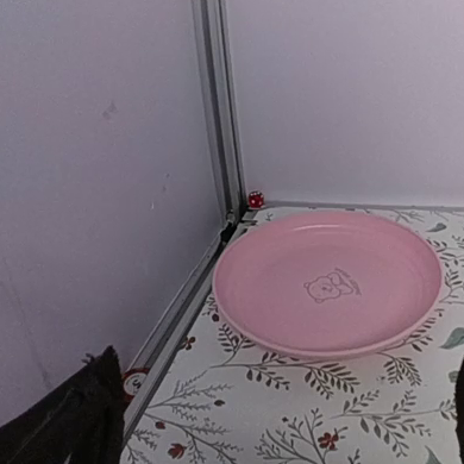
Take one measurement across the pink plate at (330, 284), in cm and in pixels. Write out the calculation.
Real size ~ 19.0 cm
Opposite edges: (213, 285), (440, 285)
Size in pixels = 440 - 213 = 227 px
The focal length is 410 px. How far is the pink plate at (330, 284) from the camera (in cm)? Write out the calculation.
Depth = focal length * real size / size in pixels = 410 * 19.0 / 227 = 34.3 cm
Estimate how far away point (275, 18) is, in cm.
45.7
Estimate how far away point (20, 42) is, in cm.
21.1
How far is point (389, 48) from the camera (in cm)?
44.3
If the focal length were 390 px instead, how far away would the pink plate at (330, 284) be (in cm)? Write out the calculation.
Depth = focal length * real size / size in pixels = 390 * 19.0 / 227 = 32.6 cm
